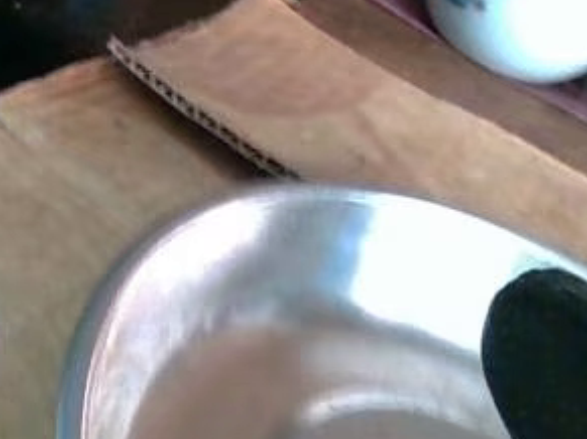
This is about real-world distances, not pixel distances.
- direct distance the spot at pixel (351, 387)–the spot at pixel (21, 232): 9cm
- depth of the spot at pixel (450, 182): 32cm
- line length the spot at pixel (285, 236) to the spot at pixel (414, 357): 5cm
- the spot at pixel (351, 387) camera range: 20cm
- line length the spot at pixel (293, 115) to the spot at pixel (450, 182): 7cm
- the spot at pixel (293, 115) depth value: 30cm
